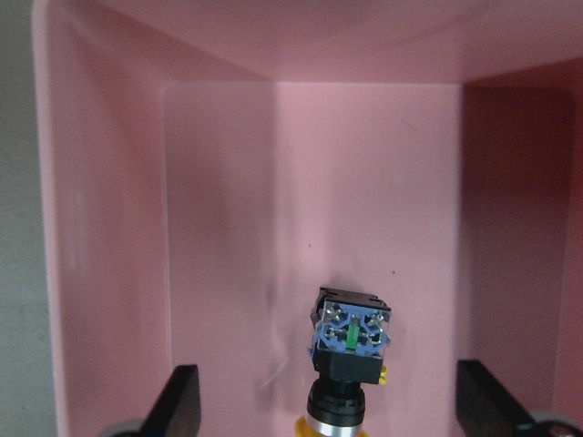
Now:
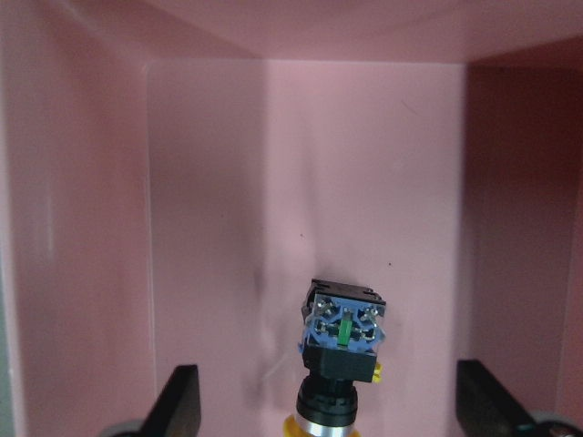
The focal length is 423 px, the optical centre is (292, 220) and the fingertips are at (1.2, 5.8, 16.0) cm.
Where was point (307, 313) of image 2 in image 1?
[317, 319]
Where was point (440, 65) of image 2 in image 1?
[438, 85]
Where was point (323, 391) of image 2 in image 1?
[333, 393]
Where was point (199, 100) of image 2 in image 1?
[212, 121]
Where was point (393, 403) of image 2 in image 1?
[399, 404]
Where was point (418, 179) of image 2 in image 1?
[419, 192]
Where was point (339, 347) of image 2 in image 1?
[347, 351]
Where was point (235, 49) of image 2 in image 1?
[246, 73]
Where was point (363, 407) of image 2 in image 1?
[370, 408]
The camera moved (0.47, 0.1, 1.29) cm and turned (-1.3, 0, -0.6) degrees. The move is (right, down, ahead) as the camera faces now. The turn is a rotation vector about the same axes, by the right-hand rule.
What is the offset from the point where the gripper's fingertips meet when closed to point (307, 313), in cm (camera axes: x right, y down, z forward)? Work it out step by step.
Same point in image 1: (317, 319)
Lens distortion: small
Without the rotation = (317, 319) rotated by (1.3, 0, 0.6) degrees = (316, 309)
Parallax in x = 316 - 307 = 9 px, too small to triangulate
Depth ≈ 20.0 cm
Right of the camera = (x - centre x) * depth / focal length = (307 - 292) * 20.0 / 423 = 0.7 cm
Down from the camera = (y - centre y) * depth / focal length = (313 - 220) * 20.0 / 423 = 4.4 cm
From the fingertips = (right, down, depth) - fingertips = (0.7, 4.4, 20.0) - (1.2, 5.8, 16.0) = (-0.5, -1.4, 4.0) cm
Would closing now pinch that exact spot? no
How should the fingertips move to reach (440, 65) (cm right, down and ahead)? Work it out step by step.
Same point in image 1: (438, 85)
Lens distortion: small, but the shift is too small to rely on once the turn is undone
Depth ≈ 20.6 cm
Right of the camera = (x - centre x) * depth / focal length = (440 - 292) * 20.6 / 423 = 7.2 cm
Down from the camera = (y - centre y) * depth / focal length = (65 - 220) * 20.6 / 423 = -7.5 cm
From the fingertips = (right, down, depth) - fingertips = (7.2, -7.5, 20.6) - (1.2, 5.8, 16.0) = (6.0, -13.3, 4.6) cm
Would closing now pinch that exact spot? no
